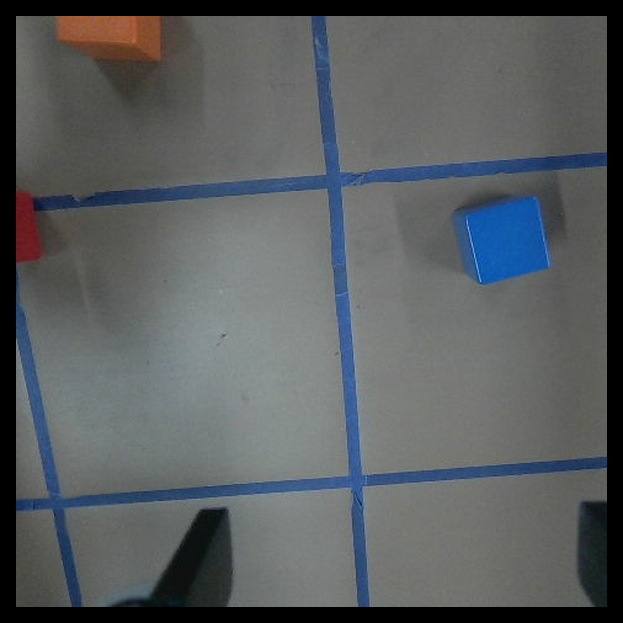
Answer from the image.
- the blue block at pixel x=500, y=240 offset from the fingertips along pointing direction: 23 cm
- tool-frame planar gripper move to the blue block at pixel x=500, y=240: 8 cm to the right; 8 cm up
